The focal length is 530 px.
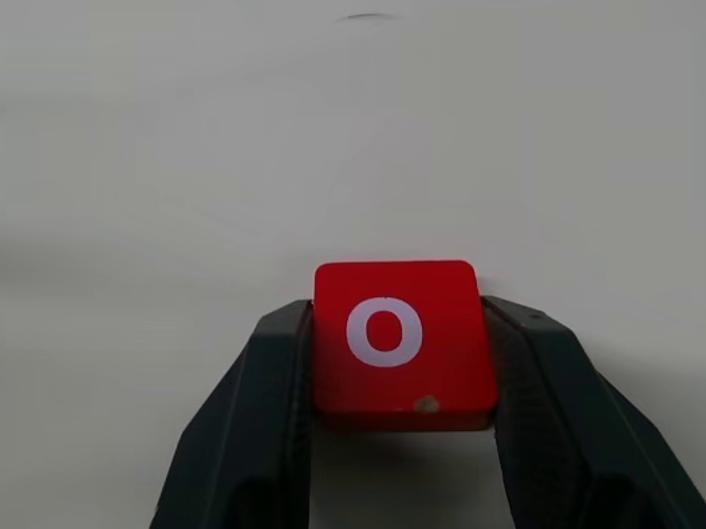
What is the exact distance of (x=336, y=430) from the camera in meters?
0.09

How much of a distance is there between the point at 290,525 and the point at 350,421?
0.03 meters

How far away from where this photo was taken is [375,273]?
0.10 metres

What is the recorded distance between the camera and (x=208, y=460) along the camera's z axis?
6.1 cm

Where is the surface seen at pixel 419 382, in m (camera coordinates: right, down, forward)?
(0.011, 0.019, 0.086)

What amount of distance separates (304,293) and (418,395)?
0.129ft

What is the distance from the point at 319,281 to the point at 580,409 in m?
0.05

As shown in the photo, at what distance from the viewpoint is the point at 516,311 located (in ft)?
0.29

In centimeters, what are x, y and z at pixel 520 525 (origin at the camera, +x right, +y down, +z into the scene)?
(2.4, 3.7, 7.5)

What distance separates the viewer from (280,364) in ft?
0.23

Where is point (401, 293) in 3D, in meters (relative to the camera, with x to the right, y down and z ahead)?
(0.009, 0.005, 0.095)

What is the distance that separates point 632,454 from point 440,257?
65mm

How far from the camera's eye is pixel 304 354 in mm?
77

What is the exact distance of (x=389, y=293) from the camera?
0.10 m

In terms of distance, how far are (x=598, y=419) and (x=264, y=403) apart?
40 mm

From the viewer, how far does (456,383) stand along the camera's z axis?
0.09 meters

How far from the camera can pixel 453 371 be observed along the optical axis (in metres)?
0.09
